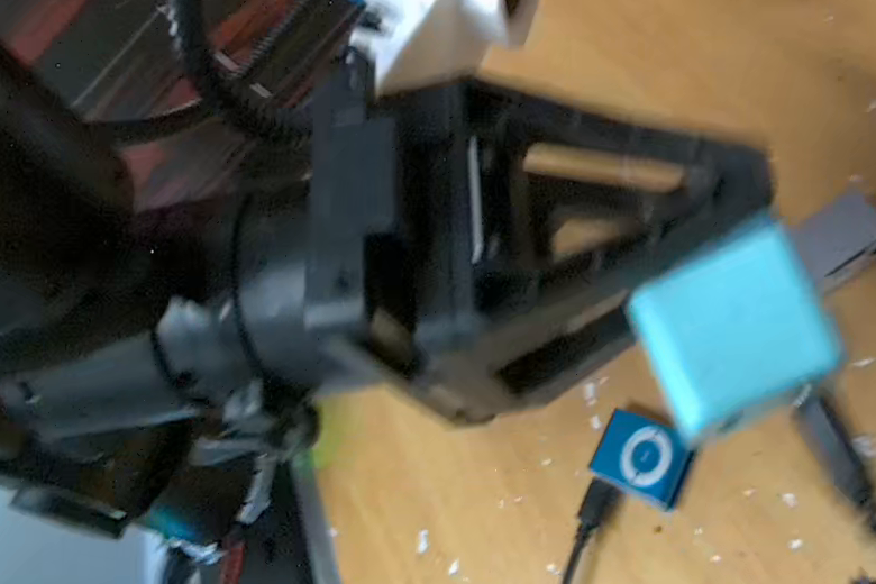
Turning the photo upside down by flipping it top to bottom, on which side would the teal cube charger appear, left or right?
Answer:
right
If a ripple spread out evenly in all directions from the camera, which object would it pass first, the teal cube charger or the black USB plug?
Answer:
the teal cube charger
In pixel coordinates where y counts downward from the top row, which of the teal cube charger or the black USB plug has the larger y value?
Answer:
the black USB plug
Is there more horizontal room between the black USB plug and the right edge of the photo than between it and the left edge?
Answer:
no
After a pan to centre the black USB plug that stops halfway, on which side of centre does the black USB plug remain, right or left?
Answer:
right
